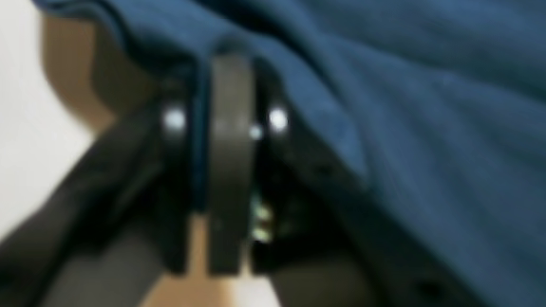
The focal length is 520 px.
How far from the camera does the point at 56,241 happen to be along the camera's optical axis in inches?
2.63

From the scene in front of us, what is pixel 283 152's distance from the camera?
92 millimetres

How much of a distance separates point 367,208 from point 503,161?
0.312ft

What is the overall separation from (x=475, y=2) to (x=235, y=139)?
10.1 cm

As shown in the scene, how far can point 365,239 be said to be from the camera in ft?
0.240

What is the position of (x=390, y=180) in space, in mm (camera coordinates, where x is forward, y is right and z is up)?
(150, 32, -7)

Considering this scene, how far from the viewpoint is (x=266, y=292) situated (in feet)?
0.515

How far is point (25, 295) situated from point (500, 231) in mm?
137

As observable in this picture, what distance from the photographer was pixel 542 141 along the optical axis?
0.523ft

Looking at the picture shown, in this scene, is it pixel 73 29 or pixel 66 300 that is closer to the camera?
pixel 66 300

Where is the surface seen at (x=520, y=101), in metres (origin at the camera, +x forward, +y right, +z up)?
(0.158, 0.071, 0.015)

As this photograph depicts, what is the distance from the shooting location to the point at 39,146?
0.505ft

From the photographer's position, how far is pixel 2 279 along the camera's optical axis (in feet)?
0.198

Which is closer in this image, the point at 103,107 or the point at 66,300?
the point at 66,300

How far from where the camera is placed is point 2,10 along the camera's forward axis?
15.2 cm
